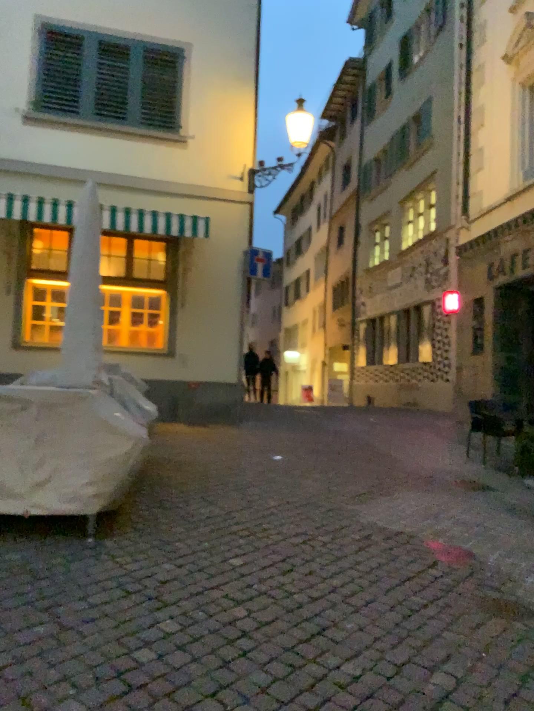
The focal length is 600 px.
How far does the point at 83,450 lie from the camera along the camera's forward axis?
383cm

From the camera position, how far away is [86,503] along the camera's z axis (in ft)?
12.5

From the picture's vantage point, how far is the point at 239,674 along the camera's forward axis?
95.3 inches

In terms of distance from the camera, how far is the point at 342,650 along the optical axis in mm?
2686

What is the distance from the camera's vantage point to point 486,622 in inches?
122

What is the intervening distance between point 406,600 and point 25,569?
209 centimetres

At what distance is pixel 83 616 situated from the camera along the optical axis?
2783mm

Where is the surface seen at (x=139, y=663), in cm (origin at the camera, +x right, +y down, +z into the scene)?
(-52, 129, 244)

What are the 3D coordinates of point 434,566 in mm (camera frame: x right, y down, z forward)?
(1081, 1410, 3840)

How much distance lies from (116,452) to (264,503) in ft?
5.23

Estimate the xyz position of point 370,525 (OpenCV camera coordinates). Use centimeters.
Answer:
(80, 137, 461)

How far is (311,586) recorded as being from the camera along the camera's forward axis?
132 inches

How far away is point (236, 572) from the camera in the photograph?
136 inches

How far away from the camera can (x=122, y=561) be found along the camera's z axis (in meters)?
3.49
